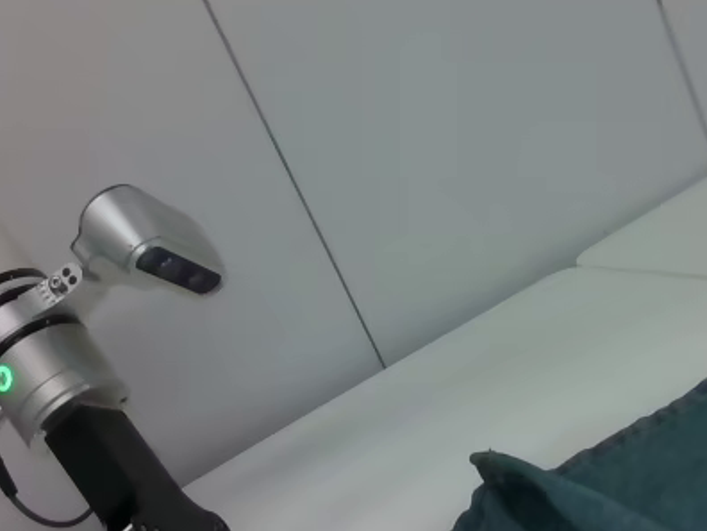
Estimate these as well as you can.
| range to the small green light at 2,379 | 0.571 m |
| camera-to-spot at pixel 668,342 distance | 0.726 m |
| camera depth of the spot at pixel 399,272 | 0.962 m |
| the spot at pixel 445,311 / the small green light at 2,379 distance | 0.487 m |
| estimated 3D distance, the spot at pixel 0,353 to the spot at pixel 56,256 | 0.306 m |
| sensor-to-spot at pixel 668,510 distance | 0.532 m |
